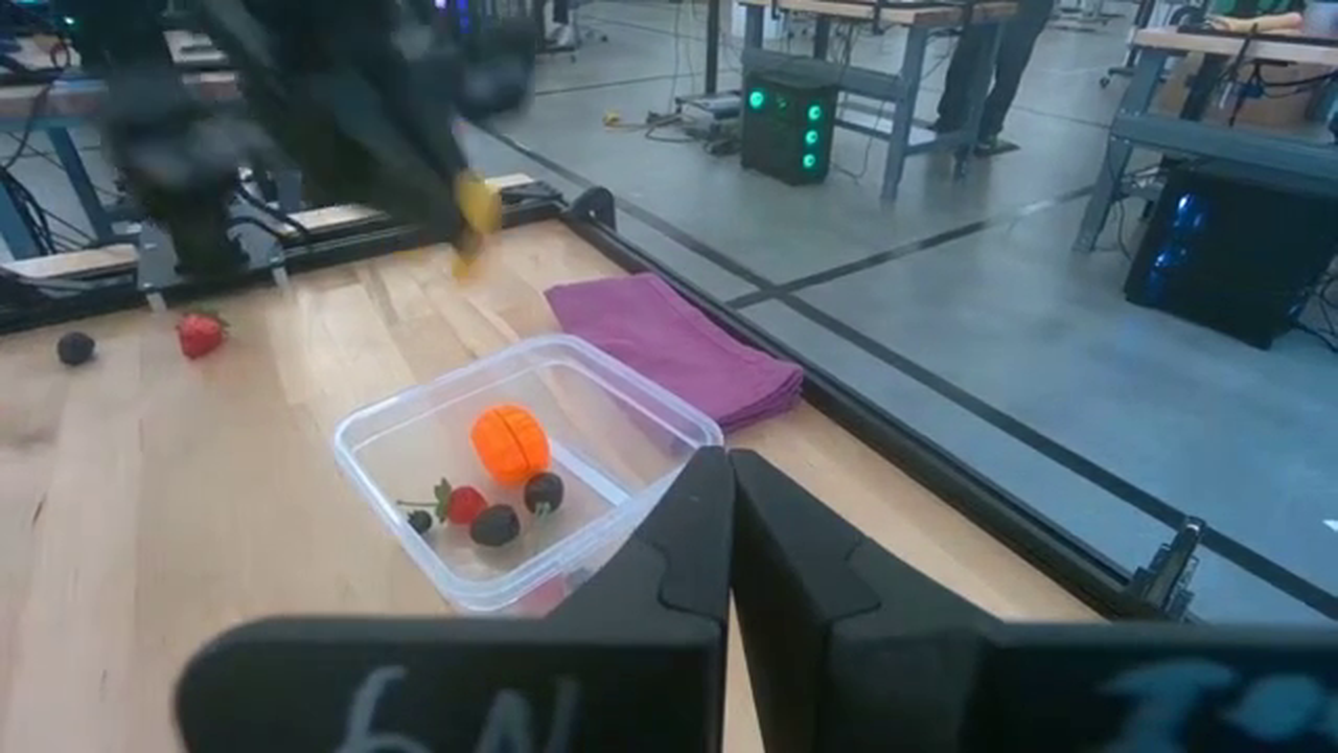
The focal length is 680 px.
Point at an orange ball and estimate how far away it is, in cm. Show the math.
Position in the image: (509, 442)
Edge pixels: (492, 407), (531, 480)
Span in the image = √((531 - 492)² + (480 - 407)²) = 83 px
Actual span ≈ 5.3 cm
Depth = focal length × actual span / span in the image = 680 × 5.3 / 83 = 43.4 cm
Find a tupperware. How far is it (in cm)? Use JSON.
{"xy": [523, 503], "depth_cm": 41.7}
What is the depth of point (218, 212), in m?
0.649
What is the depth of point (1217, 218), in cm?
230.6
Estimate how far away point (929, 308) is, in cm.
244.2
